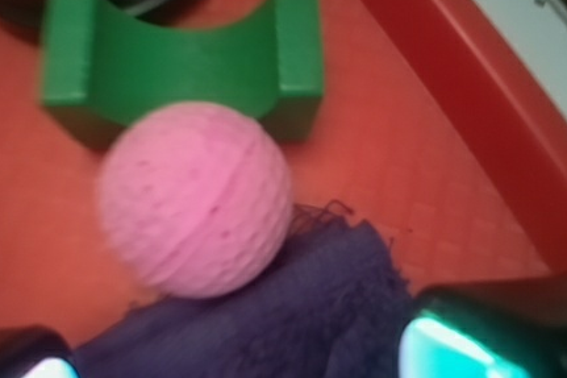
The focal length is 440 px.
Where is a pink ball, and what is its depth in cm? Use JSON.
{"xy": [194, 199], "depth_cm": 8.3}
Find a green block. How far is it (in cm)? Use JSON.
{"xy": [191, 58], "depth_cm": 11.3}
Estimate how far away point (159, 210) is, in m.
0.083
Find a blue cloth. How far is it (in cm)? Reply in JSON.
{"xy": [267, 376], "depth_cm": 9.0}
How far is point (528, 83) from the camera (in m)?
0.104
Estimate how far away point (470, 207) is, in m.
0.115
